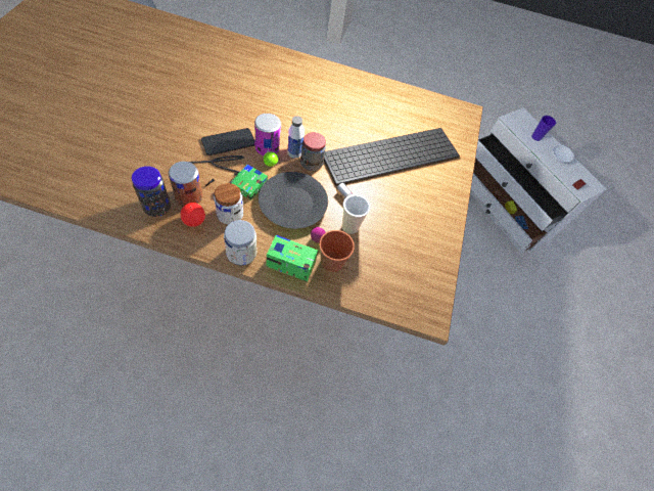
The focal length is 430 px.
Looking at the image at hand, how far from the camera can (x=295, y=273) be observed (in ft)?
3.582

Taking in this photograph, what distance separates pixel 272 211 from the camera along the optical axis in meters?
1.194

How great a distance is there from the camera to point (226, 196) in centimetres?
109.2

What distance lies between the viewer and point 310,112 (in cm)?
142.1

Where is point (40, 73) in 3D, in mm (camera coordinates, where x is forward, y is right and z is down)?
(1363, -910, -547)

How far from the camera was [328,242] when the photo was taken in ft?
3.676

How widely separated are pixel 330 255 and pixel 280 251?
152 mm

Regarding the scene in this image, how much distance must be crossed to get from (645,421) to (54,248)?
2913mm

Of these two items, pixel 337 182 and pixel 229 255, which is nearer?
pixel 229 255

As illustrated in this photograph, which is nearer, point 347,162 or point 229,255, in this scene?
point 229,255

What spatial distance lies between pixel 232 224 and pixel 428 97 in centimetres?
90.0

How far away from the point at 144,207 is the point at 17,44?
0.840 metres

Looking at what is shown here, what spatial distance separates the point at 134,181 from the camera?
1.043m

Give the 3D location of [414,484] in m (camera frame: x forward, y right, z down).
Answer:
(1.750, 0.356, 0.973)

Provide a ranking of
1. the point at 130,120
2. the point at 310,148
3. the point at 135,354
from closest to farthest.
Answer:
the point at 310,148
the point at 130,120
the point at 135,354

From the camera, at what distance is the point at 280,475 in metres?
1.709

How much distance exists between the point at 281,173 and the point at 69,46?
2.892 ft

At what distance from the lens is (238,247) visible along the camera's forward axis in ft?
3.374

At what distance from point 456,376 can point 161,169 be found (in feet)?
5.110

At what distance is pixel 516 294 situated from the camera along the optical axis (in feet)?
7.412

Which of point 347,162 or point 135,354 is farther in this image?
point 135,354

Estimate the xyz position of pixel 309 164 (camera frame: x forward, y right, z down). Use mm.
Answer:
(1264, -53, -239)

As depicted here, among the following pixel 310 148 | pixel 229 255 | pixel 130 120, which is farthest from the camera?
pixel 130 120
